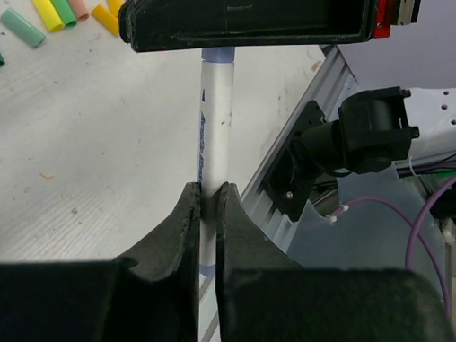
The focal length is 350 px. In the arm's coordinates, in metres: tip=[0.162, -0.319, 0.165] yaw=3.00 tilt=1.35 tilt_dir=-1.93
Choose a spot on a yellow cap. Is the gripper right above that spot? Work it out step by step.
Yellow cap: at (41, 2)
Spot straight below the gripper: (74, 229)
Error right in the picture ≈ -0.061 m
Error up in the picture ≈ 0.169 m
Picture right, in the arm's axes = (cos(yaw), sin(yaw)) = (cos(3.00), sin(3.00)) = (-0.990, 0.141)
Picture up, in the arm's axes = (-sin(yaw), cos(yaw)) = (-0.141, -0.990)
Move = error right · picture right + error up · picture up = -0.061 · (-0.990, 0.141) + 0.169 · (-0.141, -0.990) = (0.037, -0.176) m
New position = tip + move = (0.162, -0.319) + (0.037, -0.176) = (0.199, -0.495) m
Distance to move = √(0.037² + (-0.176)²) = 0.180 m
Lined up (within 0.02 m)? 0.180 ≥ 0.02, so no
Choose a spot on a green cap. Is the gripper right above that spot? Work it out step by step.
Green cap: at (15, 23)
Spot straight below the gripper: (74, 229)
Error right in the picture ≈ -0.073 m
Error up in the picture ≈ 0.140 m
Picture right, in the arm's axes = (cos(yaw), sin(yaw)) = (cos(3.00), sin(3.00)) = (-0.990, 0.141)
Picture up, in the arm's axes = (-sin(yaw), cos(yaw)) = (-0.141, -0.990)
Move = error right · picture right + error up · picture up = -0.073 · (-0.990, 0.141) + 0.140 · (-0.141, -0.990) = (0.053, -0.149) m
New position = tip + move = (0.162, -0.319) + (0.053, -0.149) = (0.215, -0.468) m
Distance to move = √(0.053² + (-0.149)²) = 0.158 m
Lined up (within 0.02 m)? 0.158 ≥ 0.02, so no
